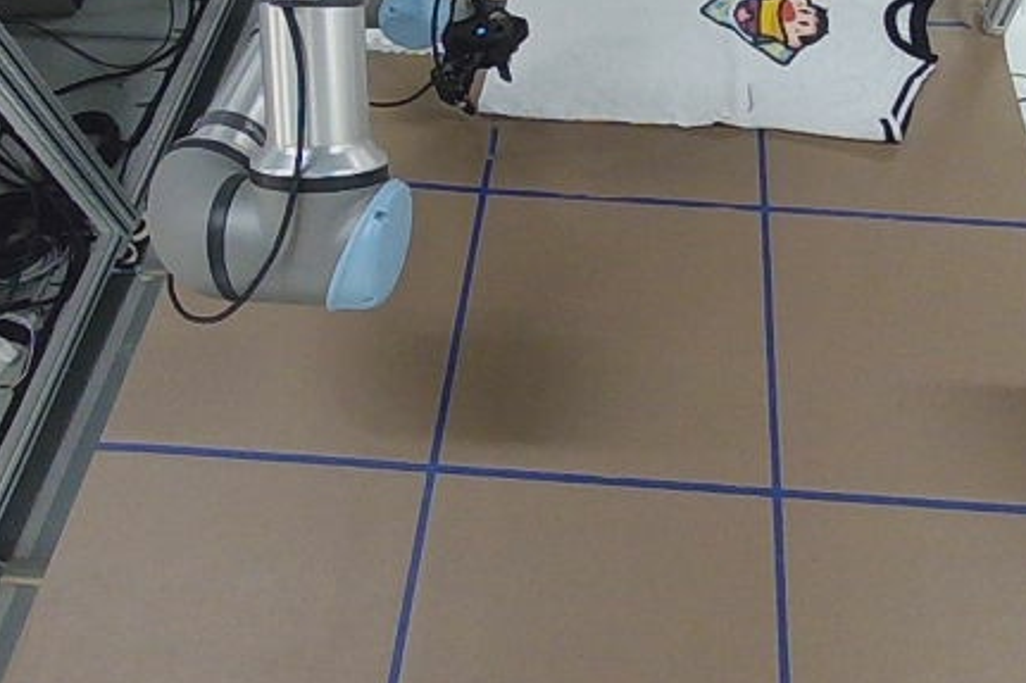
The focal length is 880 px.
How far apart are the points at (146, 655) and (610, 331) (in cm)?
61.1
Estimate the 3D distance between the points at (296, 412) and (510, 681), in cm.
40.0
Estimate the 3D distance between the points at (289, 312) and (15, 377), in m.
1.125
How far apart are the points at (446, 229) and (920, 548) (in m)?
0.711
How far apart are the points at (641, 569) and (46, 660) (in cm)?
62.2
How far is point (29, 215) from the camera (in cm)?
204.7
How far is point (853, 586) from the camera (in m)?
0.950
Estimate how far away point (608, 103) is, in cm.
135.0
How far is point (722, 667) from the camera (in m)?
0.905
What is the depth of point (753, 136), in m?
1.309
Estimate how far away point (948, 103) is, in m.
1.354
